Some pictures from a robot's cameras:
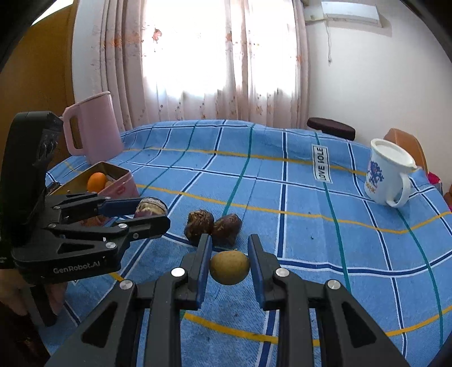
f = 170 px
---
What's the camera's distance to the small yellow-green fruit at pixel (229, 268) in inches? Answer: 4.0 inches
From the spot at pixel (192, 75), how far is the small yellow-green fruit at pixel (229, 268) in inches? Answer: 53.0 inches
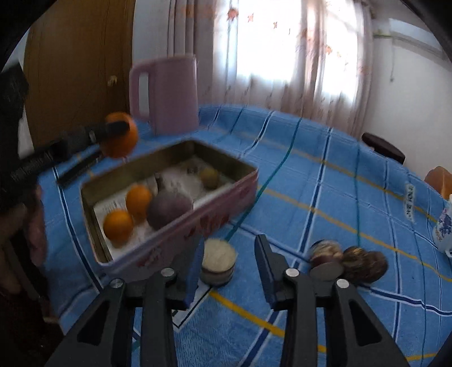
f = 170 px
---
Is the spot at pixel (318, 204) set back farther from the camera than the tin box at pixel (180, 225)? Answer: yes
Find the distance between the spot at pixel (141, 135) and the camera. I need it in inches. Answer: 16.4 inches
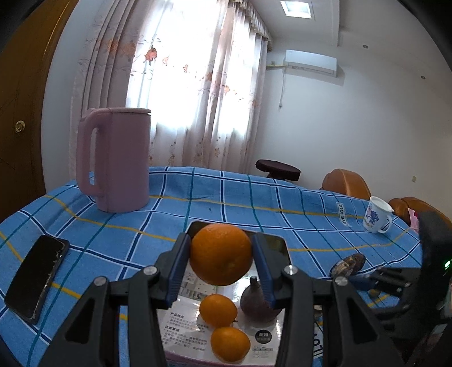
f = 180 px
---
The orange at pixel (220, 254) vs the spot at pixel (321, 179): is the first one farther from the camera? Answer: no
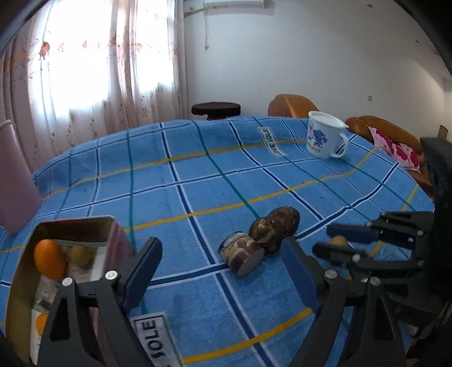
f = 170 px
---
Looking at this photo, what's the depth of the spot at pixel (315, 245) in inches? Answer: 5.4 inches
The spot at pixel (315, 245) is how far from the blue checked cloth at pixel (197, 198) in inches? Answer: 6.4 inches
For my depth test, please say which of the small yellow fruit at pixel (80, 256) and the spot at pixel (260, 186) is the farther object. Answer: the spot at pixel (260, 186)
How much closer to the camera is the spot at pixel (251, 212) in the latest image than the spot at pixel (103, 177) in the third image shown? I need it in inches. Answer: 2.4 inches
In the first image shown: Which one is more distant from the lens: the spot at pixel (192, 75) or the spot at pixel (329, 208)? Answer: the spot at pixel (192, 75)
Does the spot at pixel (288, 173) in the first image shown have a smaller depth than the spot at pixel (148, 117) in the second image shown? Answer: yes
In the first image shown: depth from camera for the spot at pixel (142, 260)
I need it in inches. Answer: 6.6 inches
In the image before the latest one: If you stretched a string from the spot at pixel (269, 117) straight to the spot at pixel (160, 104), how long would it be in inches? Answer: 75.5 inches
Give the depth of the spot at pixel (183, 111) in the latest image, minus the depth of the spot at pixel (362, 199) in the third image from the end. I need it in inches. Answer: 74.8 inches
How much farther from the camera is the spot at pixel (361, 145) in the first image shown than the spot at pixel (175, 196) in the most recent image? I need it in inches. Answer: 2.2 inches
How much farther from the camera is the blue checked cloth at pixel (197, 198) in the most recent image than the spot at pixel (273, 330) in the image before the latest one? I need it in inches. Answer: 4.1 inches
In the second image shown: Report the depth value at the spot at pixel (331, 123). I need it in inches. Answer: 59.3 inches
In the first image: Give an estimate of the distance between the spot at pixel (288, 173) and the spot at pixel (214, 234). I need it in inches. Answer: 7.9 inches
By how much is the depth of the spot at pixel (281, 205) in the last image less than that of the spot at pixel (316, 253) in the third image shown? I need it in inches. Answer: 2.3 inches
